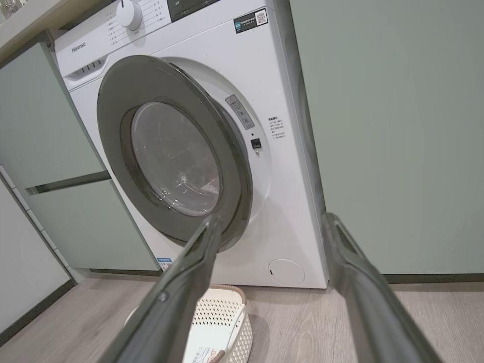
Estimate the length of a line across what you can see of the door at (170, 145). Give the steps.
Actual span ≈ 51.0 cm
Opposite edges: (115, 63), (235, 242)
Span in pixels = sqrt((235 - 115)^2 + (242 - 63)^2) = 216 px
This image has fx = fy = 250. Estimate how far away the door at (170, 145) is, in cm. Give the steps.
Distance = focal length * actual span / span in pixels = 250 * 51.0 / 216 = 59.0 cm
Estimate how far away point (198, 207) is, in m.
0.726
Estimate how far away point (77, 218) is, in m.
0.926
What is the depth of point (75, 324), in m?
0.904
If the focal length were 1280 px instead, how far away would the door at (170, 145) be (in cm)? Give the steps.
Distance = focal length * actual span / span in pixels = 1280 * 51.0 / 216 = 302.2 cm
